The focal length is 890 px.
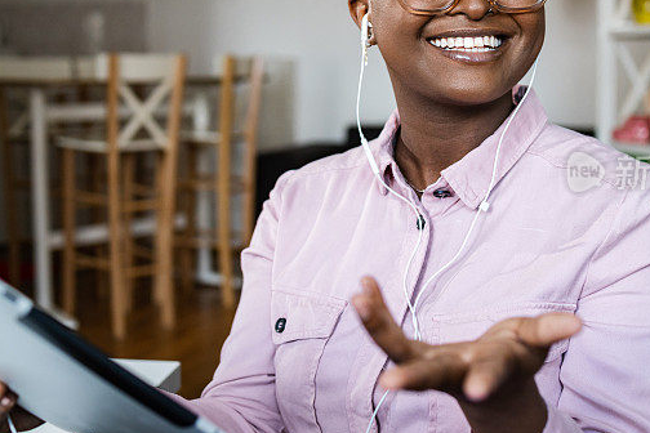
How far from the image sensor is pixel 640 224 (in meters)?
0.89

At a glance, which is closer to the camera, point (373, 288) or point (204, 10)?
point (373, 288)

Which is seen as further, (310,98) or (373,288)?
(310,98)

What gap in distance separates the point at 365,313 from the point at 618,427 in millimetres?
405

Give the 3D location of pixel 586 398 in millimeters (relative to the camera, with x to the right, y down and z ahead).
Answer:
(247, 172, 846)

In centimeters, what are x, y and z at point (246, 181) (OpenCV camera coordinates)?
(-37, -17, 426)

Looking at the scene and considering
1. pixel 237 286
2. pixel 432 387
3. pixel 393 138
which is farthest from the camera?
pixel 237 286

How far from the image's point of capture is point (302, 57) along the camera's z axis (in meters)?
5.19

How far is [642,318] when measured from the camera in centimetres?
84

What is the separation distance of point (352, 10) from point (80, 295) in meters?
3.59

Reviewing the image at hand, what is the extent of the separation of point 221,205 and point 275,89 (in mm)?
1202

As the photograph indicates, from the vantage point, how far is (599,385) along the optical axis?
84 centimetres

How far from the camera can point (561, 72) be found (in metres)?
4.55

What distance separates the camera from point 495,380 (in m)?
0.54

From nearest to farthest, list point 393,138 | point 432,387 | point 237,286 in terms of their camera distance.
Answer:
1. point 432,387
2. point 393,138
3. point 237,286

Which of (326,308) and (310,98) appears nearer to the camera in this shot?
(326,308)

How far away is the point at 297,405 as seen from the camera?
1039 millimetres

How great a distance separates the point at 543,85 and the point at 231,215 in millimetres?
2019

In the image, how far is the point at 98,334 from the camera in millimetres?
3721

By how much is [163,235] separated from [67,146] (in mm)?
548

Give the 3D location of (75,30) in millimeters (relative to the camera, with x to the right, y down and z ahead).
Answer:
(-1604, -1198, 5679)

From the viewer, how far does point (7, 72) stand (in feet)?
11.7

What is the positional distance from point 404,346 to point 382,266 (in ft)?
1.55
